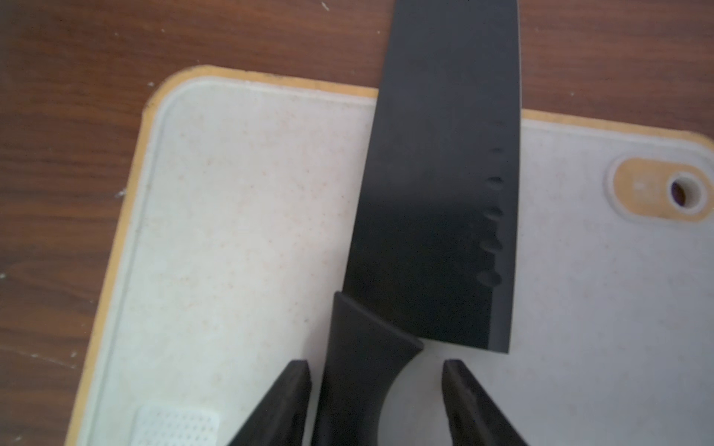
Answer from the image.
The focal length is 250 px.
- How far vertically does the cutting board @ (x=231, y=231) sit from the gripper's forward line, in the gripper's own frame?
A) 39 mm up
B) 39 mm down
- A)
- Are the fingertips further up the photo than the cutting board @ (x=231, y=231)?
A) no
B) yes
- A)
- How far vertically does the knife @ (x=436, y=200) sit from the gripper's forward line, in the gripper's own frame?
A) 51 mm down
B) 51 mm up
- B)
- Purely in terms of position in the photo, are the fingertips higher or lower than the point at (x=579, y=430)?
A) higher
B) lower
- A)
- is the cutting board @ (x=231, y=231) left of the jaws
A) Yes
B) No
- A)
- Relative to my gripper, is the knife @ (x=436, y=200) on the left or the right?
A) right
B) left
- A)
